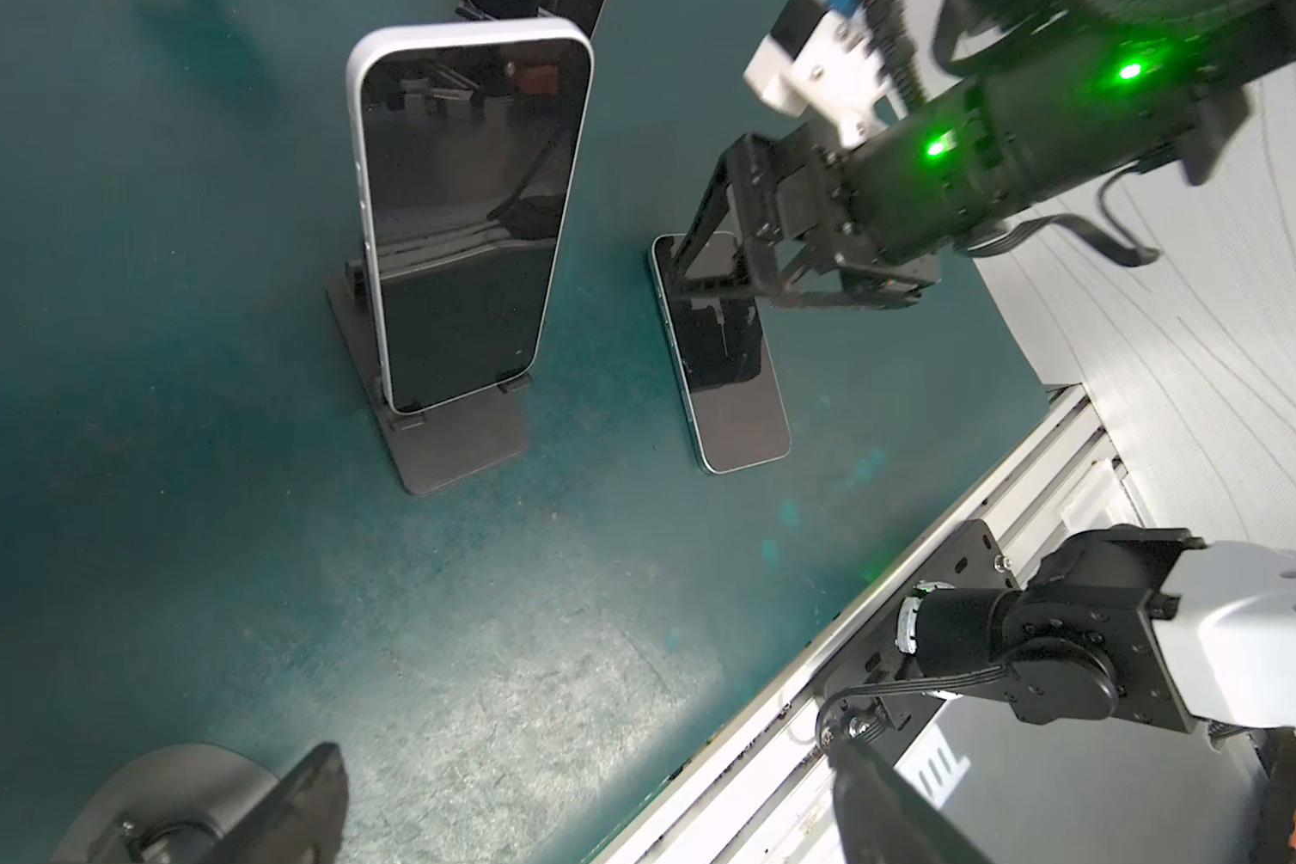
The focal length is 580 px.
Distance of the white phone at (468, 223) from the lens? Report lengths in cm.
19.5 cm
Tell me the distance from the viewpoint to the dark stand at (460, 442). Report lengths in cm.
30.0 cm
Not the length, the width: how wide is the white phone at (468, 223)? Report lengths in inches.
2.8 in
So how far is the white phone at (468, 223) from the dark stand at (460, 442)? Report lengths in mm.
128 mm
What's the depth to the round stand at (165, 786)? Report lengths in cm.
23.3 cm
